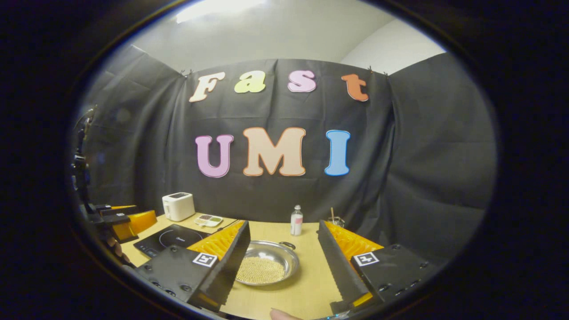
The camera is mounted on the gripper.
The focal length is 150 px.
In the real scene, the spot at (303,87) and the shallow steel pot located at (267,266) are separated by 111.1 cm, point to point.
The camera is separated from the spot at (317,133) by 81.6 cm.
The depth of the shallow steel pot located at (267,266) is 39.5 cm.
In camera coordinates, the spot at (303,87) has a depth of 82.2 cm.
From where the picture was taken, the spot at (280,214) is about 84.3 cm away.
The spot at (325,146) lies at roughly 81.7 cm from the camera.
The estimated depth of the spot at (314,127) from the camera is 81.6 cm.
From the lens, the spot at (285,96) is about 82.6 cm away.
